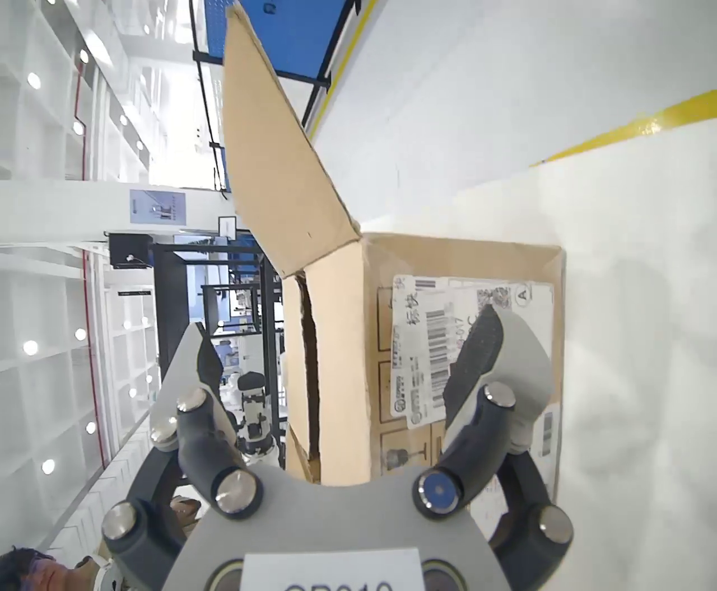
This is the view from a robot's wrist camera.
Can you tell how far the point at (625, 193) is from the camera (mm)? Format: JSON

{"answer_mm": 152}

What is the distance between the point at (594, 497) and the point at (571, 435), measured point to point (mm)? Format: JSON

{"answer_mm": 42}

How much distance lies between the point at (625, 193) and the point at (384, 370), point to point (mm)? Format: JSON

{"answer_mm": 181}

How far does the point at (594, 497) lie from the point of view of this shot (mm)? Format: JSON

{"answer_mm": 174}

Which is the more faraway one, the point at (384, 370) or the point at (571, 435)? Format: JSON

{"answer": "point at (571, 435)"}

